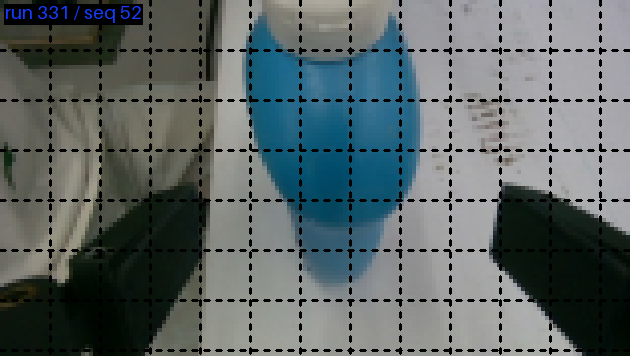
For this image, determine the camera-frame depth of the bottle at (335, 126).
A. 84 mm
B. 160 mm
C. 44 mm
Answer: A
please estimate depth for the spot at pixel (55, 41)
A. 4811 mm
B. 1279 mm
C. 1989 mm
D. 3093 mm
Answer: B
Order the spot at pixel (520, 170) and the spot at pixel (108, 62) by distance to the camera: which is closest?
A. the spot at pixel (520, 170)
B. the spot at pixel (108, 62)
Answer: A
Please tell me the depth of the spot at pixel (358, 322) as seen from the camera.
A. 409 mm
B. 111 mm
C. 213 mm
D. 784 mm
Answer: C
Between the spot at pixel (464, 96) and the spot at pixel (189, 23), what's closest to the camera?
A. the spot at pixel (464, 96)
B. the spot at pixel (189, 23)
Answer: A
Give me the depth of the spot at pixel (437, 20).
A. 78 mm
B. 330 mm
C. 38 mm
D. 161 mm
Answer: B
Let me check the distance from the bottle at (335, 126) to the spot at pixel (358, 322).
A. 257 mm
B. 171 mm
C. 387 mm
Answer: B
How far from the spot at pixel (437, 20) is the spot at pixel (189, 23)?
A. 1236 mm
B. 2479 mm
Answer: A
